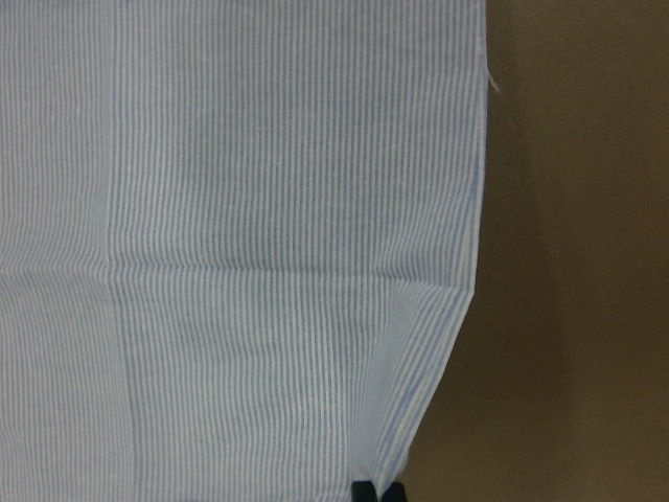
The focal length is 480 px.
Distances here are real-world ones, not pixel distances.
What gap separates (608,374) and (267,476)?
148mm

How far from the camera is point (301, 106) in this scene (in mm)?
198

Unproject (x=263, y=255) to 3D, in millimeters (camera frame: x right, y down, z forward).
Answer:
(-30, 3, 204)

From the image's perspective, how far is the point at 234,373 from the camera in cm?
21.1

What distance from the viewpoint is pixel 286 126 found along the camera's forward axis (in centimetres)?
20.0

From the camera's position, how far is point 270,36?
0.650ft

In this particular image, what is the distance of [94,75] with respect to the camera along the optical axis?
21.1 centimetres

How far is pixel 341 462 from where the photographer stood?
20.4 centimetres

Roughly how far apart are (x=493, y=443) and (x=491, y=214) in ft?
0.304

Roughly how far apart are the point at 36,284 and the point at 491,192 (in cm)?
20.3

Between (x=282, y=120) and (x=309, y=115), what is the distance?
0.038 feet

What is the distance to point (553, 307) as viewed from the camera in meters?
0.189

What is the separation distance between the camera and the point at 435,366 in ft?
0.547

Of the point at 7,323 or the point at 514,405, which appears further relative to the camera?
the point at 7,323

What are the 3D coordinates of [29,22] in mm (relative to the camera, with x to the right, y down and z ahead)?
(-137, -101, 215)

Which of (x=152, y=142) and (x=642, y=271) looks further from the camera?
(x=152, y=142)

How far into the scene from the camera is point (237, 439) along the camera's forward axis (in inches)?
8.24

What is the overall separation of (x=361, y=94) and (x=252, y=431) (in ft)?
0.488

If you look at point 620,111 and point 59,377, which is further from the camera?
point 59,377

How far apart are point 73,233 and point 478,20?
0.192 meters

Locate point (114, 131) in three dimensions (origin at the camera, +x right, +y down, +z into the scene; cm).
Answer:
(-9.7, -5.2, 21.1)
